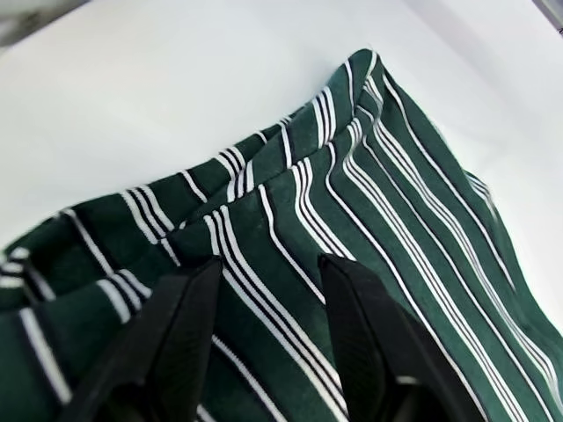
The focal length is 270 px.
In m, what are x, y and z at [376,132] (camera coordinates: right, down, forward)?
(0.061, -0.061, 0.169)

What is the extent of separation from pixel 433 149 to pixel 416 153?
0.67 inches

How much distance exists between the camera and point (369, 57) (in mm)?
179

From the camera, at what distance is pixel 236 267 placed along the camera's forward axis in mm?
108

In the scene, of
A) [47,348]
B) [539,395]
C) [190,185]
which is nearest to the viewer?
[47,348]

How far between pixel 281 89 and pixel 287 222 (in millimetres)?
85

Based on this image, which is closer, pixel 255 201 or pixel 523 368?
pixel 255 201

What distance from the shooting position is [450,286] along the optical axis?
0.164m

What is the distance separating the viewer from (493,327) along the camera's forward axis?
0.558 feet

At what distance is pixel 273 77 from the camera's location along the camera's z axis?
0.153m

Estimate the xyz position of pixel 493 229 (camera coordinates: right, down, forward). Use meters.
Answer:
(0.154, 0.000, 0.192)

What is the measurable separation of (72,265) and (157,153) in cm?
5.5

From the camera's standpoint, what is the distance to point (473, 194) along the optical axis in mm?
190

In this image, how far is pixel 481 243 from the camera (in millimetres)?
183

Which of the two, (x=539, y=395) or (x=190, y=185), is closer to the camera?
(x=190, y=185)

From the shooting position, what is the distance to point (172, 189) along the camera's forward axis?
0.360 feet

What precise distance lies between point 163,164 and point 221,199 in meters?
0.031

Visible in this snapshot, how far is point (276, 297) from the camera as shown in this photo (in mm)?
111

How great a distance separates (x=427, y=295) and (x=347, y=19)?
7.78 inches

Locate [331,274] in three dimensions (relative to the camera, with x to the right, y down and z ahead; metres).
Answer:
(0.017, 0.015, 0.087)

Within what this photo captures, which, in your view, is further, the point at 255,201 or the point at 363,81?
the point at 363,81

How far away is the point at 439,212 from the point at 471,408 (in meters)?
0.150

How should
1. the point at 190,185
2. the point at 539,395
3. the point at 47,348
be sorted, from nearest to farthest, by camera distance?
the point at 47,348 < the point at 190,185 < the point at 539,395
